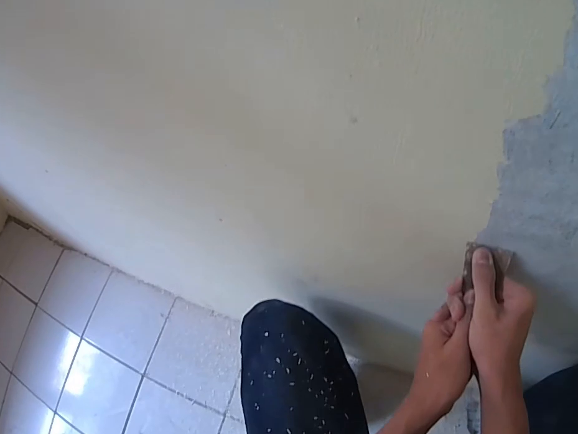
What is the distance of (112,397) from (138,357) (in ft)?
0.58

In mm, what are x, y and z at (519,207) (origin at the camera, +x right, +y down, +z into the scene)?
(192, -10, 281)

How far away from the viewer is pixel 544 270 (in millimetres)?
338

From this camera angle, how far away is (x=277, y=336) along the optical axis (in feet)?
1.83

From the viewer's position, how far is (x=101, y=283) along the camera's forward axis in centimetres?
133.5

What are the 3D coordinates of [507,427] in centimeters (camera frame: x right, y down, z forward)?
(20.9, 21.3, 29.6)

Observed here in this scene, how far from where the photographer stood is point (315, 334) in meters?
0.59

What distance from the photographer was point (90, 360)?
3.863 feet

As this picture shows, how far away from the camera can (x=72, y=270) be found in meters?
1.37

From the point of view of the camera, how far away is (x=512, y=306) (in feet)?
1.04

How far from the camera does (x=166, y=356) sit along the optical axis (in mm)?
1152

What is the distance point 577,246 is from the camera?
283mm

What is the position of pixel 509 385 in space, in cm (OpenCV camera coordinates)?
(21.0, 16.7, 30.4)

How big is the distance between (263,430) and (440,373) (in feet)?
0.93

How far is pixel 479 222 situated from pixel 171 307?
1.12m
